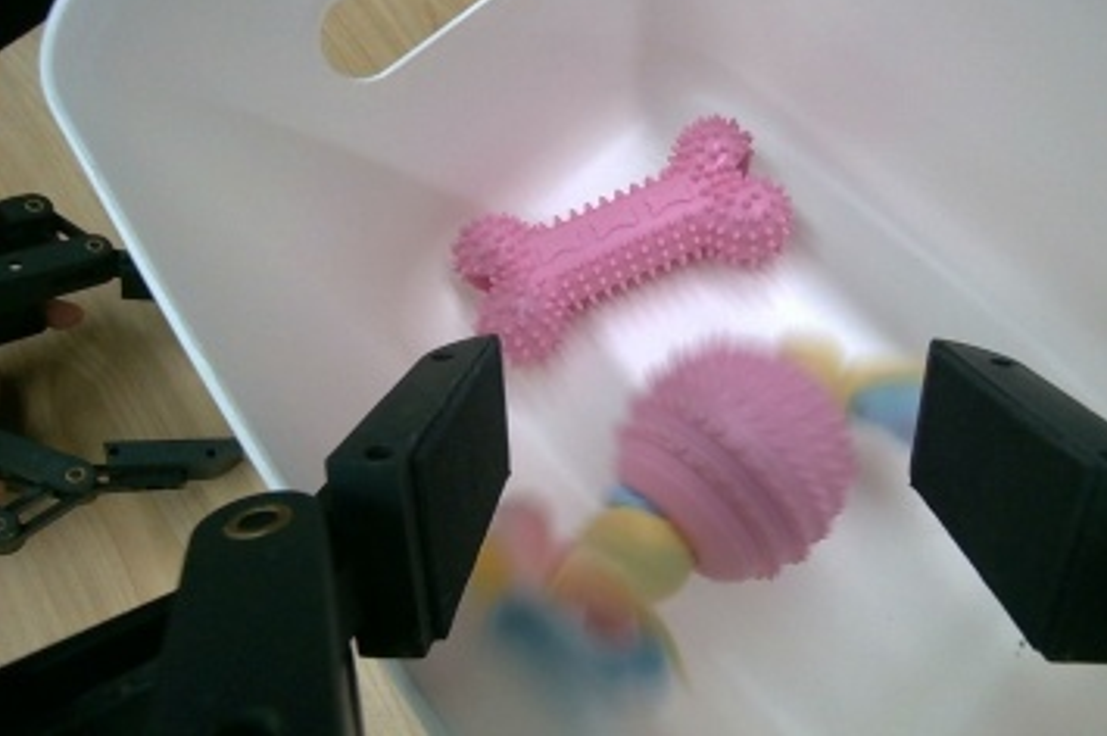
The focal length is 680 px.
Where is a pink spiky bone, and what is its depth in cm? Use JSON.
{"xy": [706, 213], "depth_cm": 23.0}
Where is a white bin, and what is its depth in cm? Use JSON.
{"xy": [1036, 151], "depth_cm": 18.4}
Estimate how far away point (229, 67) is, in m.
0.163
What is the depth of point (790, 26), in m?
0.224
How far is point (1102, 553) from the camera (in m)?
0.069
